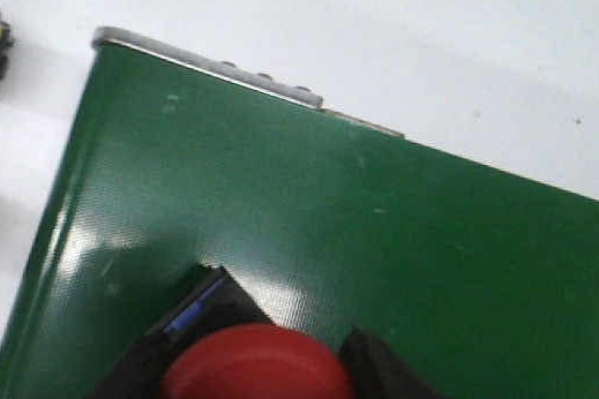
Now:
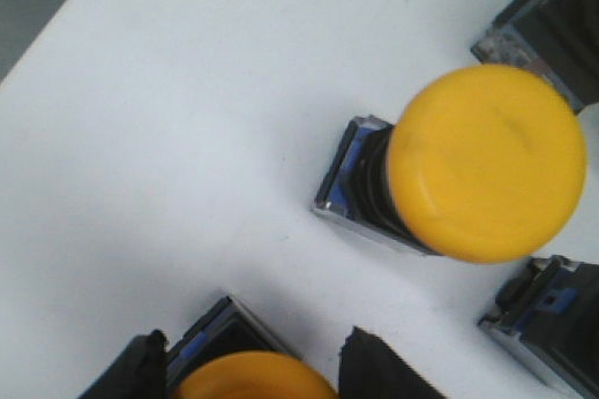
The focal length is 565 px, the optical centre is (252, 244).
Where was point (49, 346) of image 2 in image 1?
out of view
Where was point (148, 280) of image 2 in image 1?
out of view
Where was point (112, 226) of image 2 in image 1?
out of view
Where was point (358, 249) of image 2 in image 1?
out of view
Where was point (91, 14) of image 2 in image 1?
out of view
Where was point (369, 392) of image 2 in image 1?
on the gripper
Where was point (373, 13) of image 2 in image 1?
out of view
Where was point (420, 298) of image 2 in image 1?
out of view
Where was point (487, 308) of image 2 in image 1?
out of view
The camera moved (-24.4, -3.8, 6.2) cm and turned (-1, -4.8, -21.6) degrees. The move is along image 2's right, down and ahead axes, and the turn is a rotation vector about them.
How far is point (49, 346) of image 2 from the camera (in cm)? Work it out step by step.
Match in image 1: out of view, so can't triangulate
Estimated depth ≈ 17.3 cm
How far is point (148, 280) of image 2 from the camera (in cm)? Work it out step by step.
Match in image 1: out of view, so can't triangulate
Estimated depth ≈ 17.5 cm
